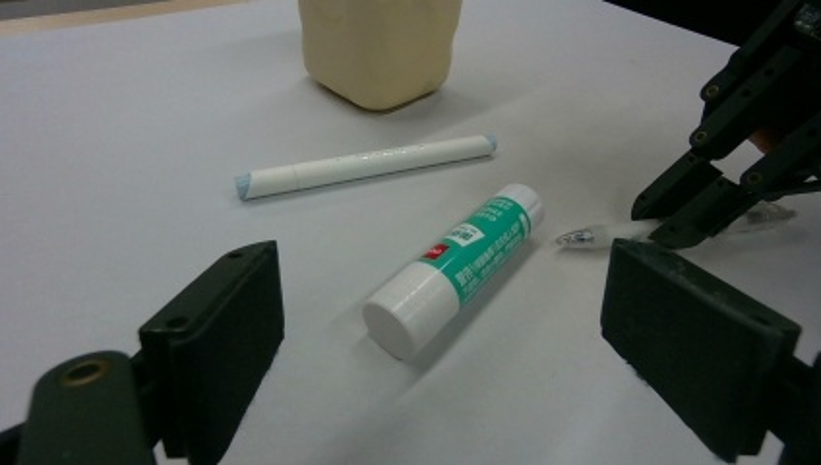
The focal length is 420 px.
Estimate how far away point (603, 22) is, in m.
0.478
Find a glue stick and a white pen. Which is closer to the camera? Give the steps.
Glue stick: at (417, 301), depth ≈ 14.7 cm
White pen: at (306, 175), depth ≈ 21.1 cm
Depths: 14.7 < 21.1
Closer to the camera: glue stick
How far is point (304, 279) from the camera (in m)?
0.177
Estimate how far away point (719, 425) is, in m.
0.067
